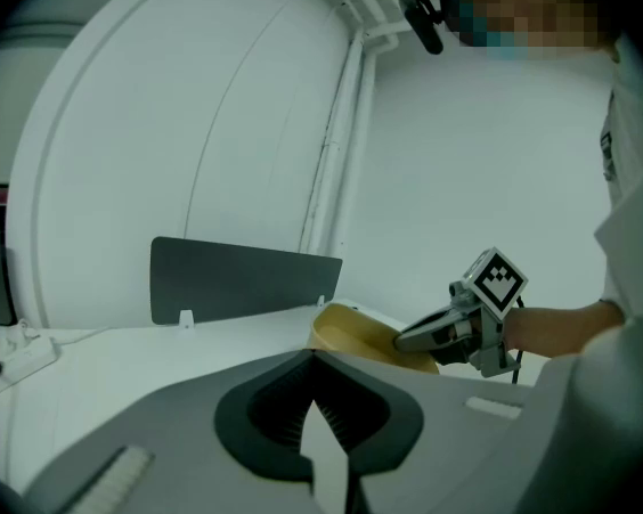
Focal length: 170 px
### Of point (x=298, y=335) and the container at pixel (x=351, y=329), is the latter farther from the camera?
no

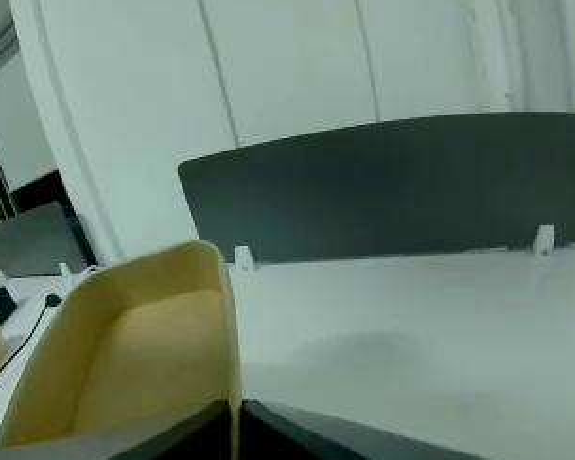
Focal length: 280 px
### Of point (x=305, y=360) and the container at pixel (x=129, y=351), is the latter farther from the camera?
no

